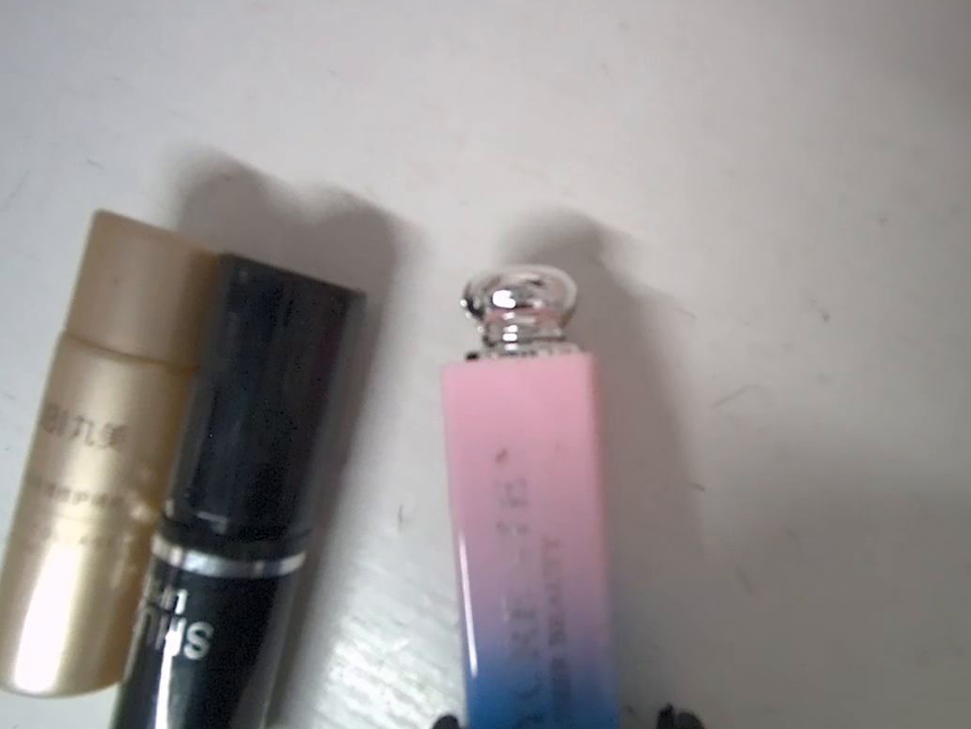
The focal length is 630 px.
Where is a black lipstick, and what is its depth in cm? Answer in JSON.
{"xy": [227, 555], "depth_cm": 8.5}
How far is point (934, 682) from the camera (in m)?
0.093
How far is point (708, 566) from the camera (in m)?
0.095
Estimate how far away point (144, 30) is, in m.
0.099
